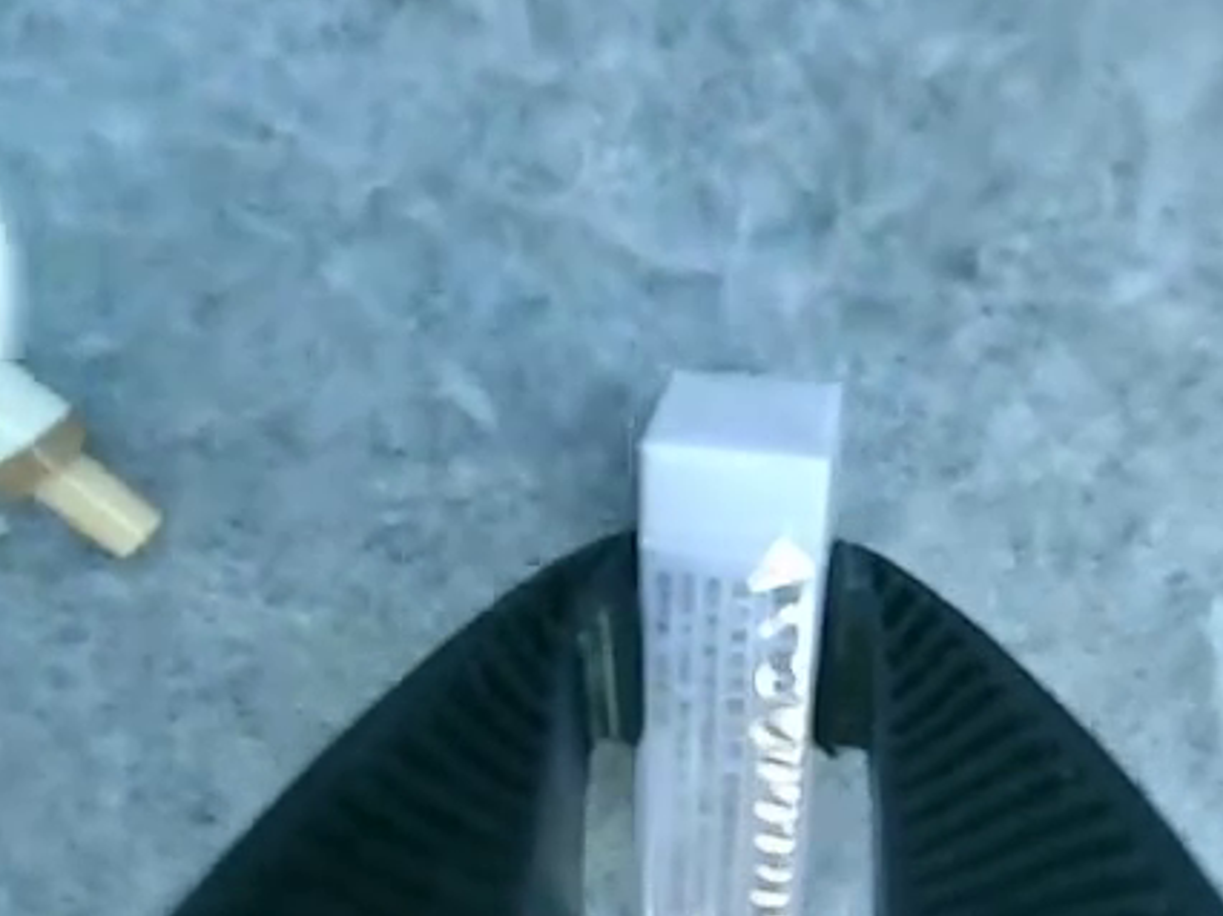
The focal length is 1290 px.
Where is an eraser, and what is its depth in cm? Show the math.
Location: (727, 753)
Opposite edges: (645, 683), (814, 697)
Size in pixels = √((814 − 645)² + (697 − 683)²) = 170 px
Physical size ≈ 1.5 cm
Distance = focal length × physical size ÷ size in pixels = 1290 × 1.5 ÷ 170 = 11.4 cm
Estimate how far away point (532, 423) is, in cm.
12.8
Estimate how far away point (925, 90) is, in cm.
11.5
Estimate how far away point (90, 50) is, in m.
0.115
